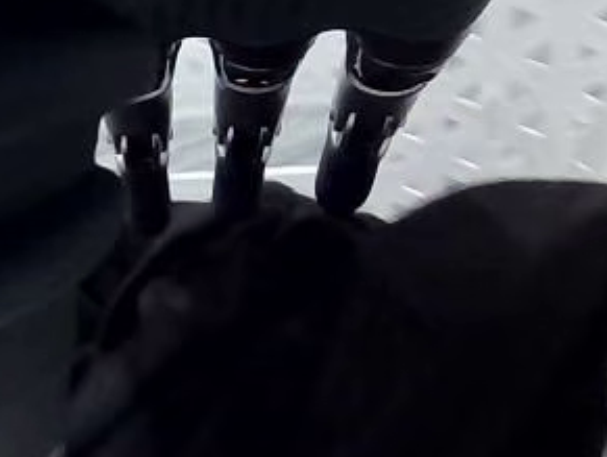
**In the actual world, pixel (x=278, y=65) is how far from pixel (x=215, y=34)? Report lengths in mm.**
45 mm.

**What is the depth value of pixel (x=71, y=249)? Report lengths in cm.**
5.0 cm.

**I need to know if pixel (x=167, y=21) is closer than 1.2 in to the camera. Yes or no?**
No.

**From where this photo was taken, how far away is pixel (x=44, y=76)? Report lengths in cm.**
4.5 cm.

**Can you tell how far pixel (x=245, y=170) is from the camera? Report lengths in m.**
0.160 m.

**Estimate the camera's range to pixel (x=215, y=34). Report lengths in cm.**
8.0 cm.

